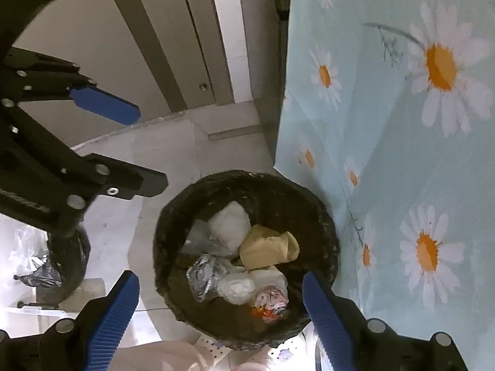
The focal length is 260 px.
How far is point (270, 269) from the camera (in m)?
0.403
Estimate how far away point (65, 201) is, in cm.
8.8
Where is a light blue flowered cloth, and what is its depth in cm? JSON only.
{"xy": [420, 121], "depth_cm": 9.8}
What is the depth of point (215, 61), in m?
0.813
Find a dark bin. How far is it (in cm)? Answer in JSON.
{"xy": [274, 201], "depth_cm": 38.9}
